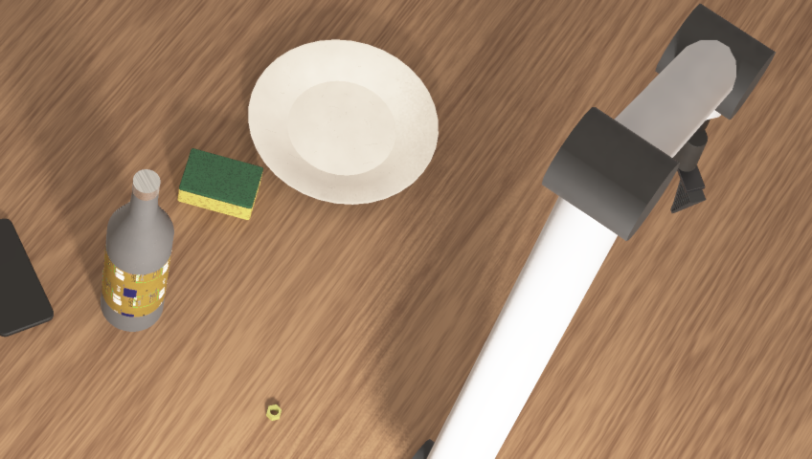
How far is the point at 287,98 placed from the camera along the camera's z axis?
2.913 m

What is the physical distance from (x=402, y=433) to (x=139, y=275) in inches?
14.83

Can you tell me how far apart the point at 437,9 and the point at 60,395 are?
2.456ft

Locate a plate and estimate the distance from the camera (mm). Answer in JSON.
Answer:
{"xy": [343, 121], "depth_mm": 2913}

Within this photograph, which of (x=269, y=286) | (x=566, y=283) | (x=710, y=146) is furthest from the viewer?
(x=710, y=146)

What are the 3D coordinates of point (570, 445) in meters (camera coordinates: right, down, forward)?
(0.199, 0.261, 2.751)

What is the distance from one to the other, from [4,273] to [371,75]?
550mm

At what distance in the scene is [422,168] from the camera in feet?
9.440

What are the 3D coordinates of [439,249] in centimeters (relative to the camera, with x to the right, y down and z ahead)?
(4.3, 2.5, 285.1)

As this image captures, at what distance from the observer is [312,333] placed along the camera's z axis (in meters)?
2.767

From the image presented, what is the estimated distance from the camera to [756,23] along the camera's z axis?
121.92 inches

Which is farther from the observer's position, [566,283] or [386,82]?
[386,82]

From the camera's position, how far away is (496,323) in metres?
2.293

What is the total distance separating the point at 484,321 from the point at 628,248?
223 millimetres

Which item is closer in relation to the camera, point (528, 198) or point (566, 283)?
point (566, 283)

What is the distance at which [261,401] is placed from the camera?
2714 mm

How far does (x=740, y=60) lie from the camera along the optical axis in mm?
2355

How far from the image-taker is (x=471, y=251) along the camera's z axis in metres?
2.856
